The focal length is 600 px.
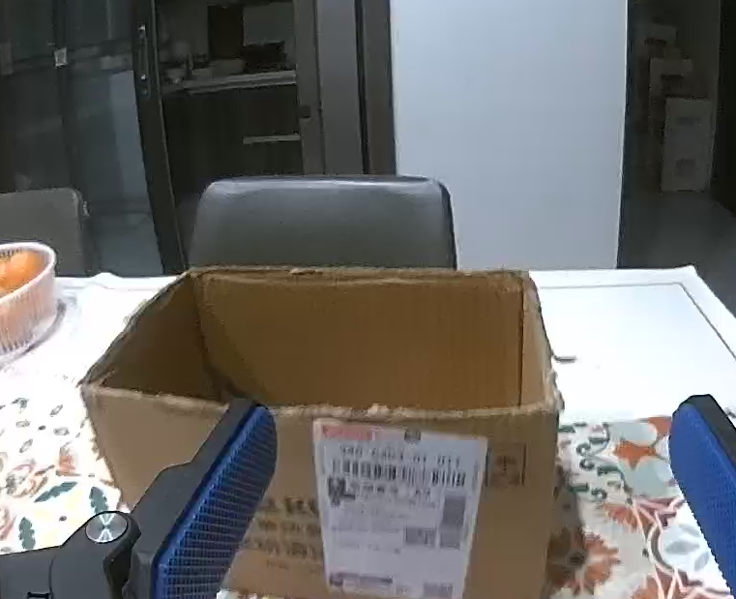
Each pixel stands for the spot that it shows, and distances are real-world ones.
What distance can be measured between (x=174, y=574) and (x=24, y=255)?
0.732m

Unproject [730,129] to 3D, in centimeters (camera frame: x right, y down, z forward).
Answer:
(204.6, -95.1, 283.8)

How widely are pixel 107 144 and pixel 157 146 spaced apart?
0.697 feet

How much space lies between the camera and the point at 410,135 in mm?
1457

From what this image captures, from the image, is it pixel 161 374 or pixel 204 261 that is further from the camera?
pixel 204 261

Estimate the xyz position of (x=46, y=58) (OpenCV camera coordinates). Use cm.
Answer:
(-109.2, -74.0, 164.4)

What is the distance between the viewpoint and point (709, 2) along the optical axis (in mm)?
2772

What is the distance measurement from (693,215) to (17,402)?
128.39 inches

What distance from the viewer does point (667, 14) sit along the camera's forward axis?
310.8 centimetres

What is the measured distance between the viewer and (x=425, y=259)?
0.739 meters

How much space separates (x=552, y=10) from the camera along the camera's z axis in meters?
1.258

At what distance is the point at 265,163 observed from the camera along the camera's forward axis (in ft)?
11.553

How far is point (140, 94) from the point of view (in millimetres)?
1610

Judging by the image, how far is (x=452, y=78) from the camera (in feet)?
4.516

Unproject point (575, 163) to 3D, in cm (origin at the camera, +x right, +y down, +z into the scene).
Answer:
(52.2, -34.3, 141.5)

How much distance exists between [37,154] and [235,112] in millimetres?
1811

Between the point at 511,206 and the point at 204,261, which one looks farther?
the point at 511,206

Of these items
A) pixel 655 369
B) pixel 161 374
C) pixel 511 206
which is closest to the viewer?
pixel 161 374

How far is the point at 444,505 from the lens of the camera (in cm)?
25.9

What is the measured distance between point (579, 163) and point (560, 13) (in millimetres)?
386

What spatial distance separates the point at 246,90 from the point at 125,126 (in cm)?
182.7

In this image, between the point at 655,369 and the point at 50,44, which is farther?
the point at 50,44

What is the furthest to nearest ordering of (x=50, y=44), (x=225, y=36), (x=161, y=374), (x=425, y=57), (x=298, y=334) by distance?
1. (x=225, y=36)
2. (x=50, y=44)
3. (x=425, y=57)
4. (x=298, y=334)
5. (x=161, y=374)
